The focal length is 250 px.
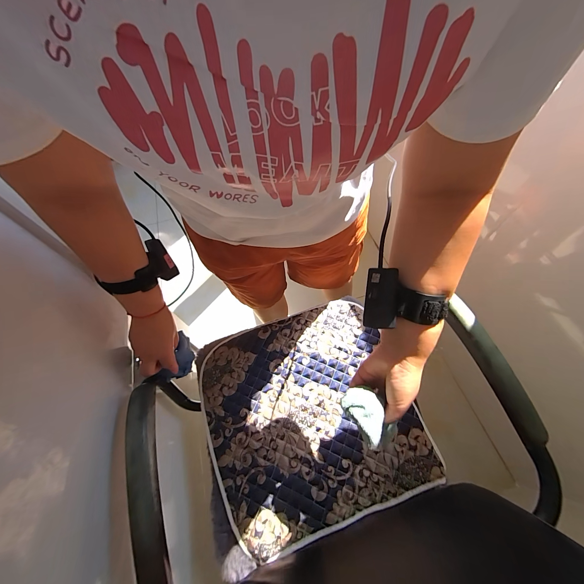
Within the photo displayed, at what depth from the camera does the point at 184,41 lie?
134 millimetres

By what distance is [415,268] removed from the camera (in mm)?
281

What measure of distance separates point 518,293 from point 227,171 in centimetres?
172.8

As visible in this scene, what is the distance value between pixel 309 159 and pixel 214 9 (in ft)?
0.290

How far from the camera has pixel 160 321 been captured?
1.437 ft

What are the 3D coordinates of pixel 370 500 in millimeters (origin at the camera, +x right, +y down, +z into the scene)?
(151, 400, 489)

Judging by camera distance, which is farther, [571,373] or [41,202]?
[571,373]

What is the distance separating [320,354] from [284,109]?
0.539 metres

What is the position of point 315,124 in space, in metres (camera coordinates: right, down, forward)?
(0.015, -0.104, 0.158)

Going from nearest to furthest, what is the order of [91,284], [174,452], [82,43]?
[82,43] → [91,284] → [174,452]

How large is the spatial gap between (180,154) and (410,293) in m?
0.263

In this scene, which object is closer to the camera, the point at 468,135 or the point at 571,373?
the point at 468,135

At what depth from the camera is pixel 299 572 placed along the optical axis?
1.499 ft

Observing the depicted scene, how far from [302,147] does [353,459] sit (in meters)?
0.581

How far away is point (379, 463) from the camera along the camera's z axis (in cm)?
51.8

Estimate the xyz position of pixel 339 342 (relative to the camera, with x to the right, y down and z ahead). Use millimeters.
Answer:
(117, 124, 630)

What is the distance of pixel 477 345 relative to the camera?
411 mm

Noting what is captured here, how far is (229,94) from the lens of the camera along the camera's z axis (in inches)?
6.04

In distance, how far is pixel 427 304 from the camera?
28.5cm

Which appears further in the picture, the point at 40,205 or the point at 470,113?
the point at 40,205

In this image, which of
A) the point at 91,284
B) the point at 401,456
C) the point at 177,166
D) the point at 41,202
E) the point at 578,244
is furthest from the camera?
the point at 578,244

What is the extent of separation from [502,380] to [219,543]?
55.9cm

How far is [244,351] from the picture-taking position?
2.059ft
